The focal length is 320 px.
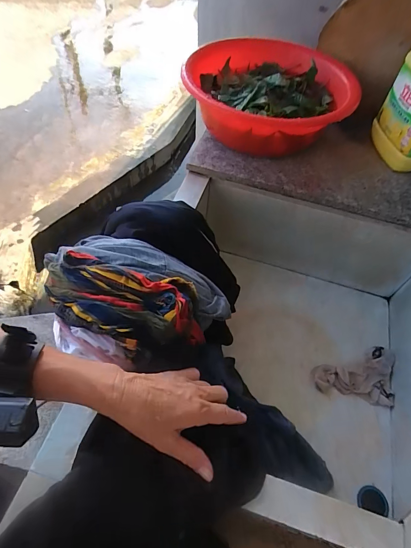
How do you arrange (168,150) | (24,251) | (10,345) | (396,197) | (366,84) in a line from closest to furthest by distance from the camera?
(10,345), (396,197), (366,84), (24,251), (168,150)

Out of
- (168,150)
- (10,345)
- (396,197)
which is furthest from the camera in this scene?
(168,150)

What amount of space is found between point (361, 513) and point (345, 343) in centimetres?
35.1

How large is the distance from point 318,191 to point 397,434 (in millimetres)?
432

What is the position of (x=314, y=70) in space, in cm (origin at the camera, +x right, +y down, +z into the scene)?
(20.9, -39.0, 61.7)

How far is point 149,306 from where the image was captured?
38.9cm

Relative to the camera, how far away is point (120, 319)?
37.7 centimetres

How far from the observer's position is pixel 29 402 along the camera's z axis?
26.9cm

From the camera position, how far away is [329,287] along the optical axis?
0.720 m

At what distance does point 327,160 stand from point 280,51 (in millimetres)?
288

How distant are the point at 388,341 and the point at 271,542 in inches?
17.68

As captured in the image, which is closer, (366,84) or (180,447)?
(180,447)

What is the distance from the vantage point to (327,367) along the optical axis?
24.13 inches

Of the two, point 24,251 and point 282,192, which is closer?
point 282,192

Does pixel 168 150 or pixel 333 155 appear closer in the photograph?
pixel 333 155

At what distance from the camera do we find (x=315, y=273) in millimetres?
724

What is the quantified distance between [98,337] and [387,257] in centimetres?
54.6

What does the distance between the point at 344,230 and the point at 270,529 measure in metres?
0.484

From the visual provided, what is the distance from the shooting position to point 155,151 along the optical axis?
201.6cm

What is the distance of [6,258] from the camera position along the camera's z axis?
1.490m

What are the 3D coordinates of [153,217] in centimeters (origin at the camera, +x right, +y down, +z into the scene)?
(-7.5, -8.1, 46.5)

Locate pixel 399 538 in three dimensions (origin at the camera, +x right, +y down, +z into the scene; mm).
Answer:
(197, 268, 326)

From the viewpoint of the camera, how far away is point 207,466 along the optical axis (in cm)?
32.8
